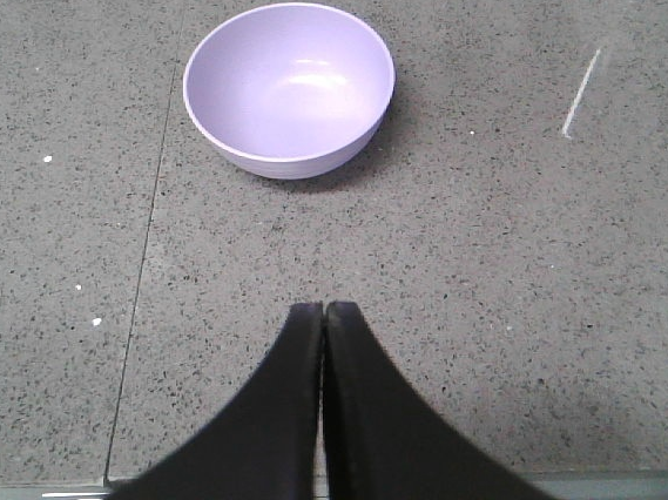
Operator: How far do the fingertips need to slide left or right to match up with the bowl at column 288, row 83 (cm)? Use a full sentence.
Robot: To be in line with the bowl at column 288, row 83, the fingertips should slide 2.4 cm left.
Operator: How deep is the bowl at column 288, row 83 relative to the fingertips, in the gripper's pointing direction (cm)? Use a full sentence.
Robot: The gripper's remaining advance to be level with the bowl at column 288, row 83 is 31.9 cm.
